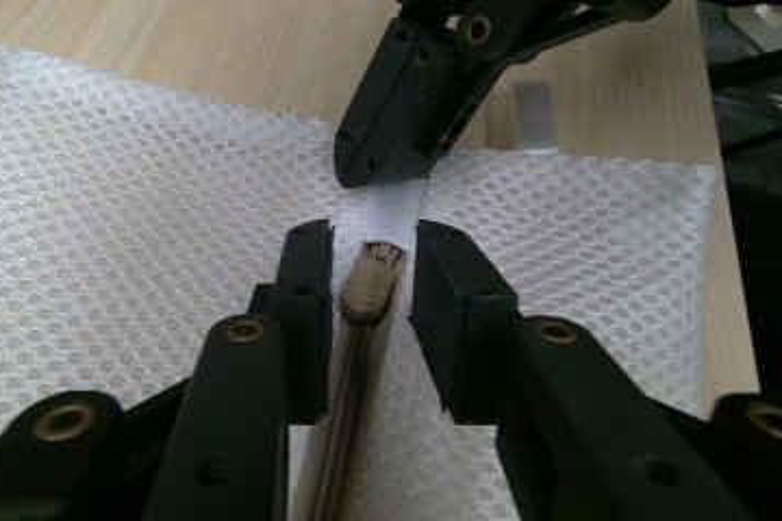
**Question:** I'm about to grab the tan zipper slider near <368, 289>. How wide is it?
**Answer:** 1.1 cm

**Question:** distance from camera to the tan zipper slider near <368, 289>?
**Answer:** 11.5 cm

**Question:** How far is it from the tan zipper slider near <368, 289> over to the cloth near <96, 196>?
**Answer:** 7.7 cm

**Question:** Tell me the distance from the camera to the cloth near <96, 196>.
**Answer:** 12.6 cm

